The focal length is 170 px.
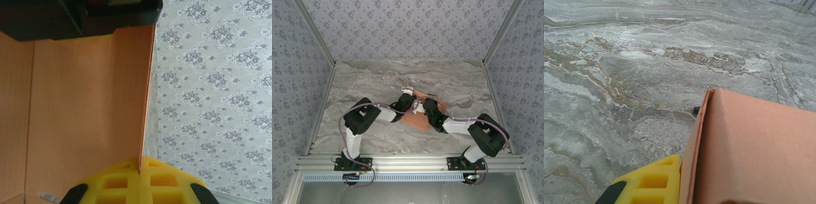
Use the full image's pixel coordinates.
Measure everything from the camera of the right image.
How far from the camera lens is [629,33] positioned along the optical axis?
0.230 m

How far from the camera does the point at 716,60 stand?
0.772ft

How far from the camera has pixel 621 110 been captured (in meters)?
0.157

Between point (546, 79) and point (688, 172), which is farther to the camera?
point (546, 79)

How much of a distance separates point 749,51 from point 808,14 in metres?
0.344

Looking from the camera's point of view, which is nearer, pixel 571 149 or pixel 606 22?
pixel 571 149

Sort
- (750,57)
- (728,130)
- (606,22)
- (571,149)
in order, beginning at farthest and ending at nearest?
(750,57) > (606,22) > (571,149) > (728,130)

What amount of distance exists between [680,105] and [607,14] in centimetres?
18.6

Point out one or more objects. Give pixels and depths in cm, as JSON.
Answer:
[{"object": "salmon-orange paper box", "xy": [756, 148], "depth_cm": 5.9}, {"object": "marbled desk", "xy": [629, 84], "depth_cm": 17.7}]

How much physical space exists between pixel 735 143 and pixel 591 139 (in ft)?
0.396

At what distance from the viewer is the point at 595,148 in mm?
132

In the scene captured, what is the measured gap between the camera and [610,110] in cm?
15.5

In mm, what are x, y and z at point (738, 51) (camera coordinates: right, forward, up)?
(89, 262, 80)

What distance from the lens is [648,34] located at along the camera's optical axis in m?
0.238

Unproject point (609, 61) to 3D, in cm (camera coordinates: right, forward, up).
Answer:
(-8.3, 19.0, 4.6)

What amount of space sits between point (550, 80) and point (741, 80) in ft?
0.705

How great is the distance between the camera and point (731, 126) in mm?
67

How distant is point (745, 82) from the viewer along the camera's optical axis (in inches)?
8.65
